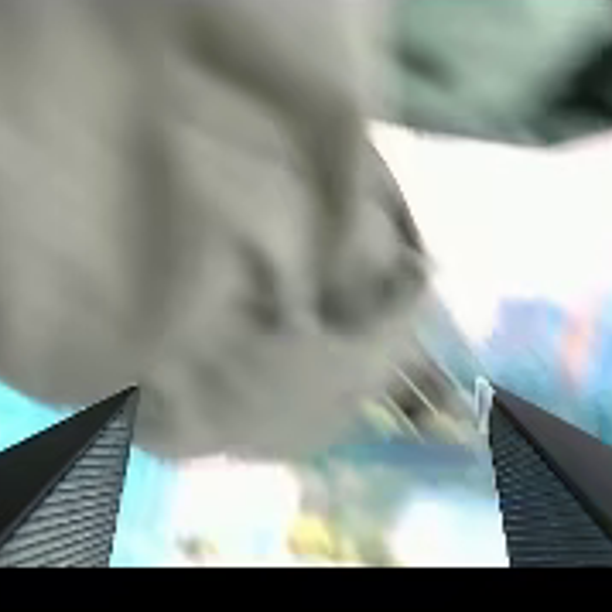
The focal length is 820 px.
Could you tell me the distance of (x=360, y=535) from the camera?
37.7cm

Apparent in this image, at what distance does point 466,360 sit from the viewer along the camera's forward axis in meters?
0.378

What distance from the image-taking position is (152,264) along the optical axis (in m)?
0.210

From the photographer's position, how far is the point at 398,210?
33.6 cm

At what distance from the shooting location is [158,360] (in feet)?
0.725

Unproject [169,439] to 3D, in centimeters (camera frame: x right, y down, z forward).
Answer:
(-4.1, 4.0, 24.4)

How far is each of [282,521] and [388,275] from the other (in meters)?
0.159

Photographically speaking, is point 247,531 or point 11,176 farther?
point 247,531

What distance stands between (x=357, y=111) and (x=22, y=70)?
0.278ft

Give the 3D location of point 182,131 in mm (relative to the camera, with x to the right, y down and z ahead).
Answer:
(-31, -44, 205)

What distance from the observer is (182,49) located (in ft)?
0.661

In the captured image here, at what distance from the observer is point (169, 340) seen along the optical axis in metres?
0.218

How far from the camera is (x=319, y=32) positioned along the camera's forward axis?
211 mm

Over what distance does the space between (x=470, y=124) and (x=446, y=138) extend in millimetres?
20

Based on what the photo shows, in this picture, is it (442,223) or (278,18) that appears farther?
(442,223)

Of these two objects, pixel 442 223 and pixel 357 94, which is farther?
pixel 442 223

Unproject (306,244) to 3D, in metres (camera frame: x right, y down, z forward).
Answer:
(0.000, -0.017, 0.226)

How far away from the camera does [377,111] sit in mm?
225

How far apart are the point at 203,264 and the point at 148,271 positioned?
1.4cm

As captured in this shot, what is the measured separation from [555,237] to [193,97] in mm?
223

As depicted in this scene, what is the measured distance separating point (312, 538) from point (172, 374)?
170mm
